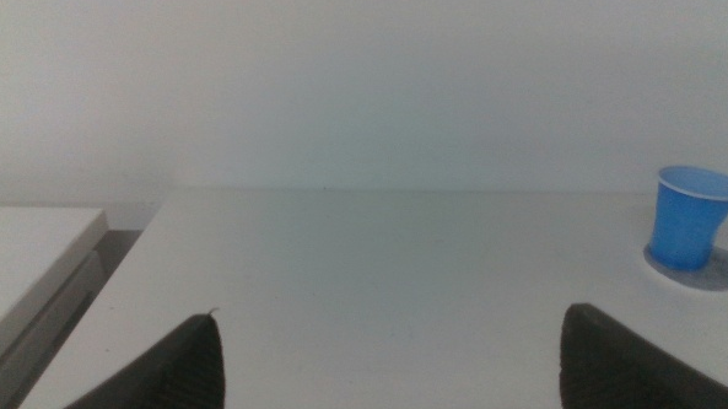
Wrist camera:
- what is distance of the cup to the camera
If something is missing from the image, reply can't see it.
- roughly 46.4 centimetres
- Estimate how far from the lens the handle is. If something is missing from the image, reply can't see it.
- can't see it
